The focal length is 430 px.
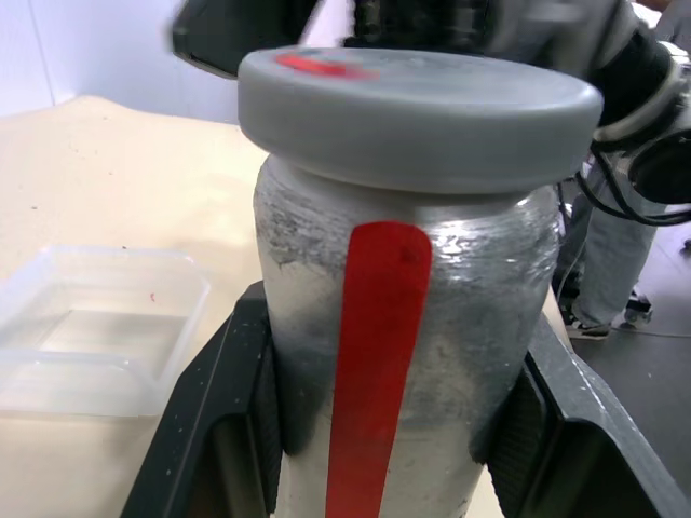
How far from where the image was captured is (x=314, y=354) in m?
0.062

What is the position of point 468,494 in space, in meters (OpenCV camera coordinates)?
(0.023, 0.044, 0.079)

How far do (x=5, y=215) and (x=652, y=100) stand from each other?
0.538 metres

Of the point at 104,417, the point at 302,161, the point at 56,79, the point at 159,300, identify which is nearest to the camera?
the point at 302,161

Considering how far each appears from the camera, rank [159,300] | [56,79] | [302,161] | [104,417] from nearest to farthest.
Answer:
[302,161] → [104,417] → [159,300] → [56,79]

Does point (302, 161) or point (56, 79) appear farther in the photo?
point (56, 79)

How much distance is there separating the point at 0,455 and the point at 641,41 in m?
0.390

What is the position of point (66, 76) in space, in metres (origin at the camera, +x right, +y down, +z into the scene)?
(-0.474, -0.314, 0.712)

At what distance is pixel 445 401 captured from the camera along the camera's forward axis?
0.202ft

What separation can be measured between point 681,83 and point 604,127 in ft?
0.143

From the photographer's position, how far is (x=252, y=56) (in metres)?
0.062

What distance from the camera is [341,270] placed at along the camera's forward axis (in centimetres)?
5.6

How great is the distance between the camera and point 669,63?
24.2 cm

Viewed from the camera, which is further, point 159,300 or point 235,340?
point 159,300

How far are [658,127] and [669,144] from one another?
1.4 centimetres

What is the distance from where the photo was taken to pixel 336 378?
0.200ft

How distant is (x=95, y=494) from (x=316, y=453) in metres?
0.172

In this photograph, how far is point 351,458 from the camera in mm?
67

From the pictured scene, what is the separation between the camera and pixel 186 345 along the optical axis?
259 millimetres

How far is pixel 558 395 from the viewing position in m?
0.060

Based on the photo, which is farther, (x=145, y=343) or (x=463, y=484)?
(x=145, y=343)

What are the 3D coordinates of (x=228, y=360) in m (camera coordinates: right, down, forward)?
(-0.018, 0.015, 0.065)
